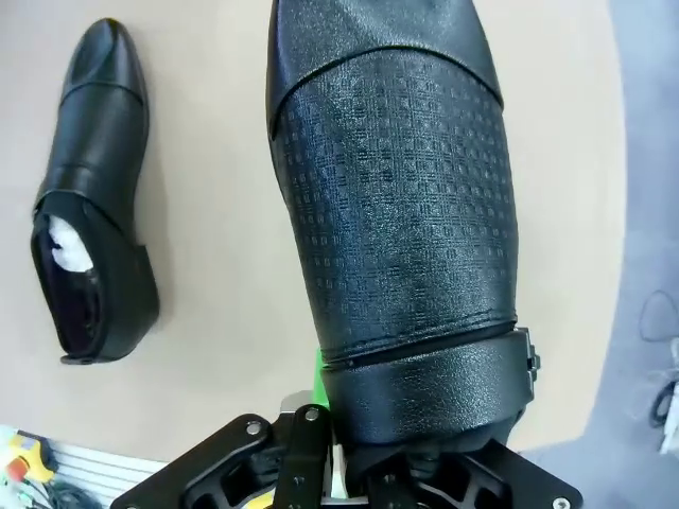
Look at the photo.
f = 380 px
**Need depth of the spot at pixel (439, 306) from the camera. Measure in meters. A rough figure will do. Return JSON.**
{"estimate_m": 0.08}

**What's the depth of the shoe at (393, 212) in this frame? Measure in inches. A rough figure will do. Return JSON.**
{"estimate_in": 3}

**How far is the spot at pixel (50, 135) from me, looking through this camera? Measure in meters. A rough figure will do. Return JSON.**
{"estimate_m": 0.27}

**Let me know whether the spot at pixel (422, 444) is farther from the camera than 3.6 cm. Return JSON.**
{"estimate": true}

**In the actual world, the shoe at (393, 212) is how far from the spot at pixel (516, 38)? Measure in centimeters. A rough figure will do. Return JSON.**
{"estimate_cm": 28}

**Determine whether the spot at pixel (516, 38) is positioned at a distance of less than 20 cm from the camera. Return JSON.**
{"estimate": false}

